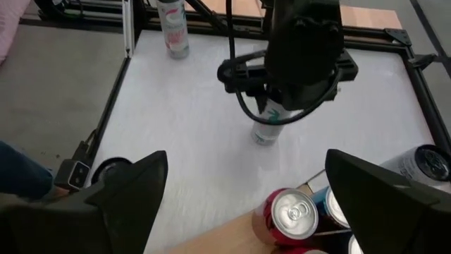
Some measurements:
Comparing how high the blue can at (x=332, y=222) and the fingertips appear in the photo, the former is lower.
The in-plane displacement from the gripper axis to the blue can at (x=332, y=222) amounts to 111 mm right and 136 mm down.
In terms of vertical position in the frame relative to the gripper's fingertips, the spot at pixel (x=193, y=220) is further down.
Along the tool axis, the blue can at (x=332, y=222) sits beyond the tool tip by 107 mm.
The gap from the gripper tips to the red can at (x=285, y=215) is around 185 mm.
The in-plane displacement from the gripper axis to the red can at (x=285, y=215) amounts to 59 mm right and 132 mm down.
